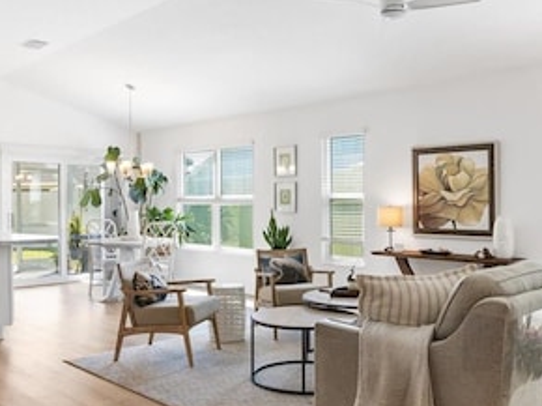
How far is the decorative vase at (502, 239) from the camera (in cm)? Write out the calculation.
Edges: (506, 216), (502, 258)
Actual span ≈ 37.2 cm
Span in the image = √((506 − 502)² + (258 − 216)²) = 42 px
Focal length ≈ 620 px
Distance from the camera = focal length × actual span ÷ span in the image = 620 × 37.2 ÷ 42 = 549.1 cm
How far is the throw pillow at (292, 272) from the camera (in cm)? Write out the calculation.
Edges: (270, 271), (308, 271)
Actual span ≈ 35.8 cm
Span in the image = 308 − 270 = 38 px
Distance from the camera = focal length × actual span ÷ span in the image = 620 × 35.8 ÷ 38 = 584.1 cm
